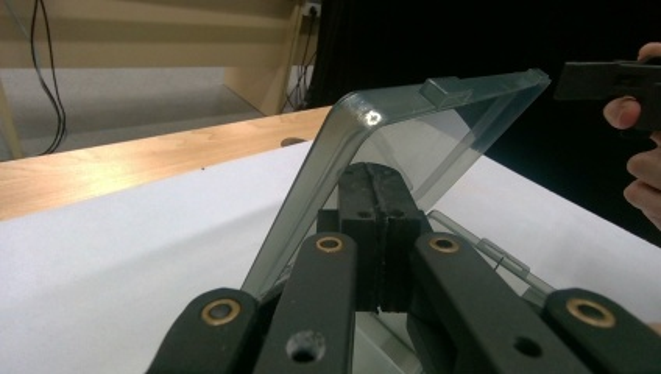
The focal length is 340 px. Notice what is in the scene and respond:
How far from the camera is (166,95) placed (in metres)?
1.899

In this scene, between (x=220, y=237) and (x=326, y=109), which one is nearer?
(x=220, y=237)

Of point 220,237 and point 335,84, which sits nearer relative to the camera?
point 220,237

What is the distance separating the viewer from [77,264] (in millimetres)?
210

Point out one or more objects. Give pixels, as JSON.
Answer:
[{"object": "tinted lid", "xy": [435, 133]}]

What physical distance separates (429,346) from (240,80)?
87.28 inches

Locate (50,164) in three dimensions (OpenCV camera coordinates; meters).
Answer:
(-0.252, -0.021, 0.303)

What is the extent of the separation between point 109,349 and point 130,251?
0.226 ft

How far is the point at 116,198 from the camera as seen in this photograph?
26.2 centimetres

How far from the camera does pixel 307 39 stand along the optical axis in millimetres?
1776

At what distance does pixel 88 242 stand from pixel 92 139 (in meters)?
1.493

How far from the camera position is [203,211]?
276 millimetres

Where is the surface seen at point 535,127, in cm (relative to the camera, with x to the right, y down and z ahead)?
(54.3, -16.0, 89.0)

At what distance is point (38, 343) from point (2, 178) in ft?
0.595

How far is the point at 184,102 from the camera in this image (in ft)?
6.238

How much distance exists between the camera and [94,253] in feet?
0.718

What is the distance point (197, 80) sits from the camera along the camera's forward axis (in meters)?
2.162

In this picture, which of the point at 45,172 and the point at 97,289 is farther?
the point at 45,172
